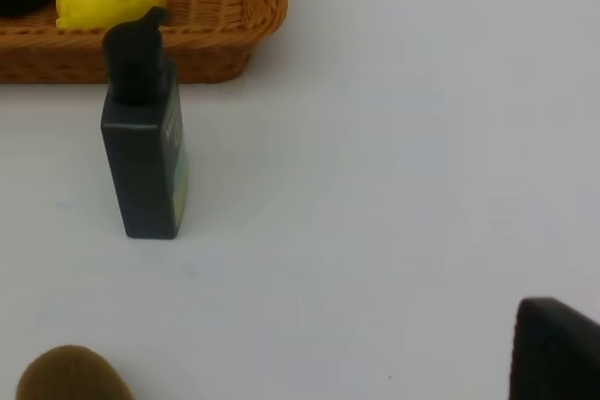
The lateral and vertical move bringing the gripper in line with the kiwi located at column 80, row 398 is 6.6 centimeters to the left and 17.0 centimeters down.
